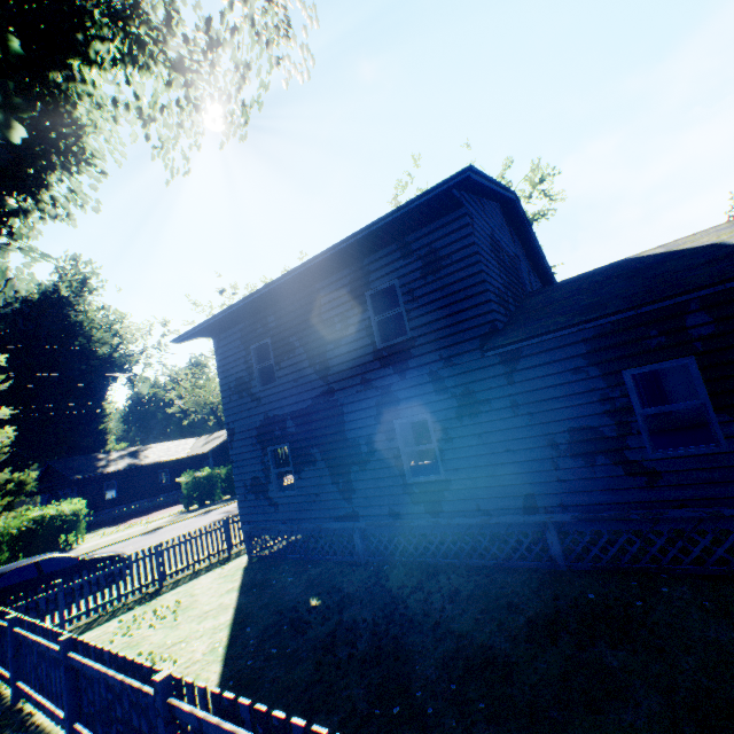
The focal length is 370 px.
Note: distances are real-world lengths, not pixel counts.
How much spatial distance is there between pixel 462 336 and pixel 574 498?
3960 millimetres

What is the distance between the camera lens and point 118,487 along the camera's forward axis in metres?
35.5

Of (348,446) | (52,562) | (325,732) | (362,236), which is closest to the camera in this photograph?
(325,732)

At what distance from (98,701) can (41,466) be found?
194 feet

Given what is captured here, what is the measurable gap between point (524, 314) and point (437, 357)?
7.43ft

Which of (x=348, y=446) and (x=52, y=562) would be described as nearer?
(x=348, y=446)

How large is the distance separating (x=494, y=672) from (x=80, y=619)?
1116cm

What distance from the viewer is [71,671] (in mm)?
5352

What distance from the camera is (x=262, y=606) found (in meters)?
8.62

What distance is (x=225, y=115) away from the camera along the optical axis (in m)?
10.5

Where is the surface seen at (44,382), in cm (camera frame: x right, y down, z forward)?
(-4058, 195, 4612)

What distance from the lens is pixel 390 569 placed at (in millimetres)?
8953

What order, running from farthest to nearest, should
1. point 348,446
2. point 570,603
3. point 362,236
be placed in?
point 348,446, point 362,236, point 570,603

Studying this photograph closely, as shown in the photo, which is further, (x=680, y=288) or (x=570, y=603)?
(x=570, y=603)

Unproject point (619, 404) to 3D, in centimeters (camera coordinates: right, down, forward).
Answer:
(466, 69, 676)

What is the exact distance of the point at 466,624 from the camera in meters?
6.18

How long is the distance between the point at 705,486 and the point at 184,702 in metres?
7.96

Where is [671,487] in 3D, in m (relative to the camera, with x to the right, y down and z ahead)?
(5.26, 2.09, 6.34)

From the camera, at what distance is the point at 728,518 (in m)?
5.99

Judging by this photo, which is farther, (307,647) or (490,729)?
(307,647)

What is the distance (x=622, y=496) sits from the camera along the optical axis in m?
6.73

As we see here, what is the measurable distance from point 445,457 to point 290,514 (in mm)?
5726

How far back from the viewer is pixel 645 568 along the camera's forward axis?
259 inches
